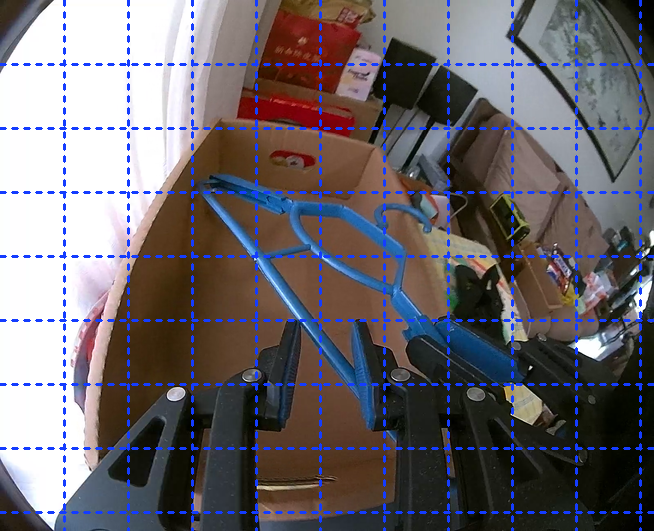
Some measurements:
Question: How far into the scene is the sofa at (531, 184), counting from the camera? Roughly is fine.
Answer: 83 cm.

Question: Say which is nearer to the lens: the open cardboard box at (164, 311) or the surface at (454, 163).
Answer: The open cardboard box at (164, 311).

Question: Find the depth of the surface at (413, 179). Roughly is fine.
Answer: 85 cm.

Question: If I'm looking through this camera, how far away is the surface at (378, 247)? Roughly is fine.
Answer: 30 cm.

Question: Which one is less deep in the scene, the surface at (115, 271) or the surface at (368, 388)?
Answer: The surface at (368, 388).

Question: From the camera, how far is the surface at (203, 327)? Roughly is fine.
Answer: 22 cm.

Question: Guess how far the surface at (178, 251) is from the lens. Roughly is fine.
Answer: 21 cm.

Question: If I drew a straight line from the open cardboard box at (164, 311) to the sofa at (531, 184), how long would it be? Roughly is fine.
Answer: 133 cm.

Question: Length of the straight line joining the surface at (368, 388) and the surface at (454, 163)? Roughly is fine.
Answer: 118 cm.

